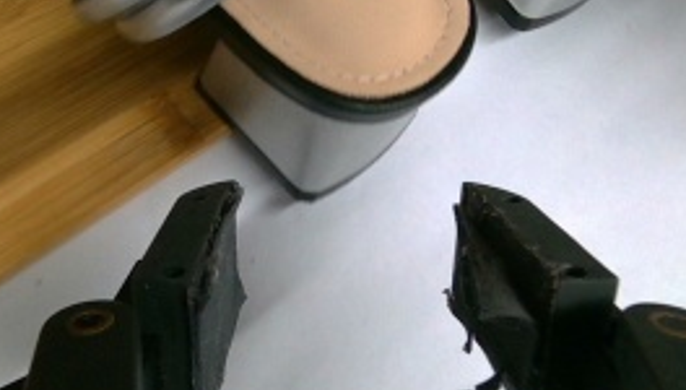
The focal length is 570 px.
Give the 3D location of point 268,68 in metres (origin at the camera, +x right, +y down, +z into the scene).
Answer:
(-0.016, -0.026, 0.117)

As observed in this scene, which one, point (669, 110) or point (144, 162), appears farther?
point (669, 110)

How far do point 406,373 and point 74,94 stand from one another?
12.6 centimetres

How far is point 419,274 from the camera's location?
177mm

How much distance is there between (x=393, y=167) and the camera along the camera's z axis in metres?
0.184

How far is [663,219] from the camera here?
209mm

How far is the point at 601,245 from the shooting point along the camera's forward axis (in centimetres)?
19.8

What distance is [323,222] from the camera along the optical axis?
173mm

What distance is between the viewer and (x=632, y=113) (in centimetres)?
21.9

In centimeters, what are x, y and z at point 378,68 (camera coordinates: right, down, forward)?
(0.7, -2.6, 11.8)

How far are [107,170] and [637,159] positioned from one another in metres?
0.183

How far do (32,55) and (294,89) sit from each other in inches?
3.65

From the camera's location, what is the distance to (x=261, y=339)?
0.158 meters

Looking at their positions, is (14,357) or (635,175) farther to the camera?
(635,175)

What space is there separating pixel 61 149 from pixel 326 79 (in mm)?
81

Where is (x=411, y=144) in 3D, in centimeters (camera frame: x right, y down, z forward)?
(2.2, -1.7, 18.9)

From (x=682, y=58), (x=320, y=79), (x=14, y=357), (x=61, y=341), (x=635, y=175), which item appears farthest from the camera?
(x=682, y=58)

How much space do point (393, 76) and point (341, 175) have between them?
42mm

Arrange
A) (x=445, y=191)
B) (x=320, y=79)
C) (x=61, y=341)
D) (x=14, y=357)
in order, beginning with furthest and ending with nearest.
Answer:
(x=445, y=191)
(x=14, y=357)
(x=320, y=79)
(x=61, y=341)

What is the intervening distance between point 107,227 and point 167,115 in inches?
1.41

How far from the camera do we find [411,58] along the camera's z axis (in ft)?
0.394

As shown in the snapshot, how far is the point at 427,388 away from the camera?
16.7cm

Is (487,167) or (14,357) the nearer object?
(14,357)
